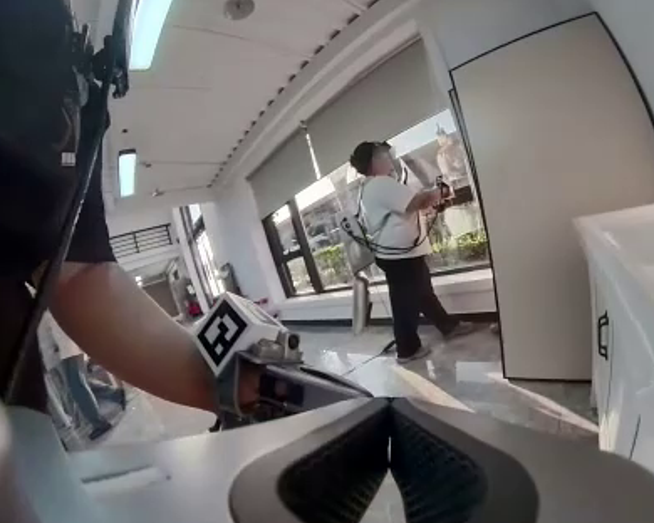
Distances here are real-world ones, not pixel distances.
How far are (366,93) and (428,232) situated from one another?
180.2 cm

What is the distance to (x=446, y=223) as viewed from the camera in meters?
2.24

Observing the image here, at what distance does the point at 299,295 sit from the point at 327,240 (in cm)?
132.7

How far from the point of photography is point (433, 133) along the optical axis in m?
2.09

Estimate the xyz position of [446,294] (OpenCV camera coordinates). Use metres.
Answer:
(1.050, 0.291, 2.055)

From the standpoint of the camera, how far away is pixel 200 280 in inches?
228.74

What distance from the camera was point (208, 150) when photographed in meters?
3.86

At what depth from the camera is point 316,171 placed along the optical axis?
129.16 inches

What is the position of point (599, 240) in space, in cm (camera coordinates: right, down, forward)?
(65.0, -6.2, 39.2)

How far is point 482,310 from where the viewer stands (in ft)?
5.98

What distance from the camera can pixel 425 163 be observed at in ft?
7.34

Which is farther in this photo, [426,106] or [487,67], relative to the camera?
[426,106]

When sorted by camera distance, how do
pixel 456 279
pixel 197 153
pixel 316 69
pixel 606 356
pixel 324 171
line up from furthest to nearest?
pixel 197 153, pixel 324 171, pixel 316 69, pixel 456 279, pixel 606 356

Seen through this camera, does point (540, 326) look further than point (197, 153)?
No

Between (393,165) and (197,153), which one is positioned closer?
(393,165)

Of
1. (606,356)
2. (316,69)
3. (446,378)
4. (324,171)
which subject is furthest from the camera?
(324,171)

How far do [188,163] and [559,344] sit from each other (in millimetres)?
5066

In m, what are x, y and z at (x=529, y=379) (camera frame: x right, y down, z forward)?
(1.032, 0.636, 0.974)

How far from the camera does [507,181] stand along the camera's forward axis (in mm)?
1044

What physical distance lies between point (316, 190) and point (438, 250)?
1862 millimetres

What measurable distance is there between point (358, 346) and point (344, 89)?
9.216ft

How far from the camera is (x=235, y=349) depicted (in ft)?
0.75

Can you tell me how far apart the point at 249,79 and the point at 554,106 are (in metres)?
2.92
